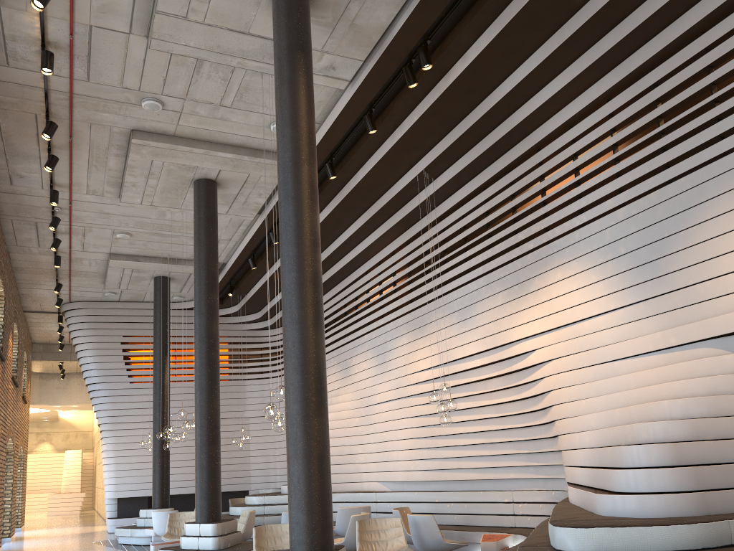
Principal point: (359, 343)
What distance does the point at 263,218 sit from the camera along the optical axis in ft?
38.4

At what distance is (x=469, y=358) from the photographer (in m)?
9.28

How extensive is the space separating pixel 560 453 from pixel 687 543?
13.8 ft

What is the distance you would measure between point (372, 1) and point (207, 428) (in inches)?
237

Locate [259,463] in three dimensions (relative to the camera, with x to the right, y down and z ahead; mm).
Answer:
(-2760, 3289, 17352)

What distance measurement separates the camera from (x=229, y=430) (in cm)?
1747

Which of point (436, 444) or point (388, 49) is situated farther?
point (436, 444)

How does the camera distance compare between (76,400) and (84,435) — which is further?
(84,435)

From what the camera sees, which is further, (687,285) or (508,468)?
(508,468)

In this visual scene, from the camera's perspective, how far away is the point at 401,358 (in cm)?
1111

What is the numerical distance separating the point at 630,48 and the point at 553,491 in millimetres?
5600

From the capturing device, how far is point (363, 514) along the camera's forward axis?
333 inches

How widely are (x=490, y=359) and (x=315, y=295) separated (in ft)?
13.0

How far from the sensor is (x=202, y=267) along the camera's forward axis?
9.78m

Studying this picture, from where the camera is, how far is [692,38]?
6.05 meters

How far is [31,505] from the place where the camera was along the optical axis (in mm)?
31654

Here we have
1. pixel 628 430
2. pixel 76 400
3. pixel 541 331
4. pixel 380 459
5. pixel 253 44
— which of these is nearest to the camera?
pixel 628 430

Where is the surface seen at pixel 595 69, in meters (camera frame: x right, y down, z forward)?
(2.52, -2.93, 6.77)

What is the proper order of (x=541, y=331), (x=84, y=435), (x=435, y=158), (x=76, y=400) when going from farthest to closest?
(x=84, y=435) > (x=76, y=400) > (x=435, y=158) > (x=541, y=331)

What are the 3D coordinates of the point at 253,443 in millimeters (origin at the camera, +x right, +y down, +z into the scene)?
(-2939, 2758, 17479)

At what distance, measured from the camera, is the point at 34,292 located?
16008 millimetres

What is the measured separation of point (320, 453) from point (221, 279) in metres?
10.6

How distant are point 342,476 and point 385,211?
5.22 metres
